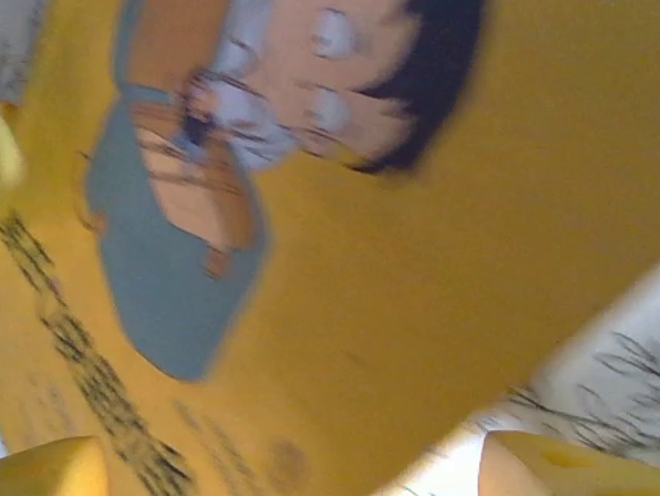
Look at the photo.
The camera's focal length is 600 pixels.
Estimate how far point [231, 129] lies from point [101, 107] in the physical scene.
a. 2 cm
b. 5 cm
b. 5 cm
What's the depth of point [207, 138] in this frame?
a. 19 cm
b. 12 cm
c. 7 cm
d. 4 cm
b. 12 cm
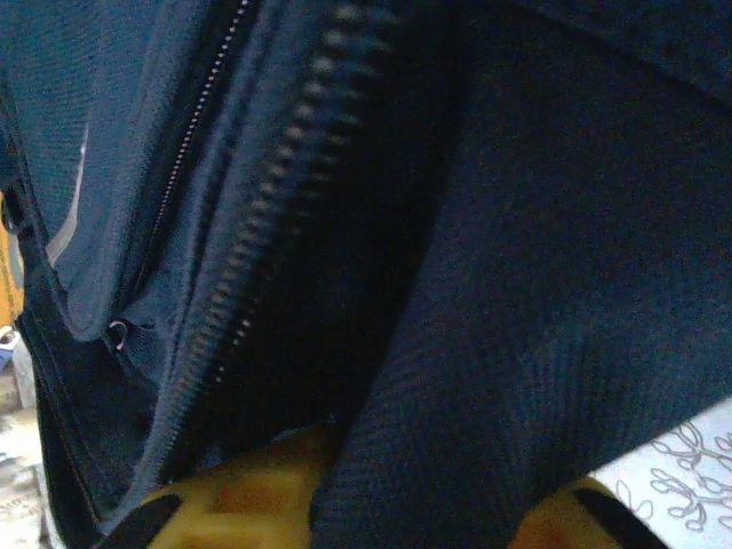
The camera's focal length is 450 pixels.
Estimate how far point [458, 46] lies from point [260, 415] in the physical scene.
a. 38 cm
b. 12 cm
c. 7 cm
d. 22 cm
c. 7 cm
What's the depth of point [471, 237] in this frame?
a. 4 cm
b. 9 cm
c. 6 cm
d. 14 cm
c. 6 cm
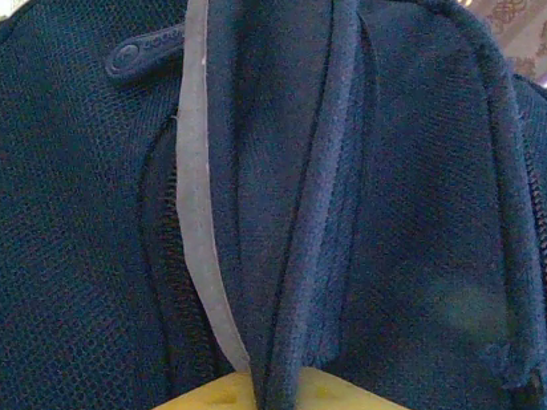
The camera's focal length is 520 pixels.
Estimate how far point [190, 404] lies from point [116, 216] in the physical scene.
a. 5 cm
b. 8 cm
a. 5 cm
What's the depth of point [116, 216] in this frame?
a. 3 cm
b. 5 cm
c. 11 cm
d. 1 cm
c. 11 cm
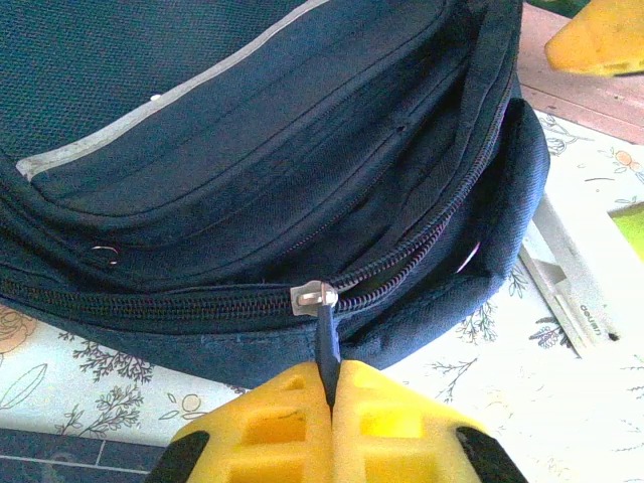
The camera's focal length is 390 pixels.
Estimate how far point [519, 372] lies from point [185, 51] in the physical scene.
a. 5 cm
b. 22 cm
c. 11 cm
b. 22 cm
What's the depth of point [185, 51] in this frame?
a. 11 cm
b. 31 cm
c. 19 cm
c. 19 cm
